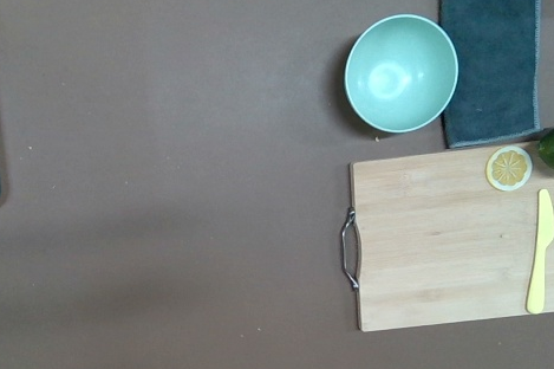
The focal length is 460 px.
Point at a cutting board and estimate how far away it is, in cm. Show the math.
Location: (445, 243)
Endpoints: (463, 151), (480, 318)
Size in pixels = √((480 - 463)² + (318 - 151)²) = 168 px
Real size ≈ 23.3 cm
Distance = focal length × real size / size in pixels = 460 × 23.3 / 168 = 63.8 cm
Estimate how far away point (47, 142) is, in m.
0.600
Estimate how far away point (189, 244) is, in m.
0.624
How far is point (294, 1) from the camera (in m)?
0.566
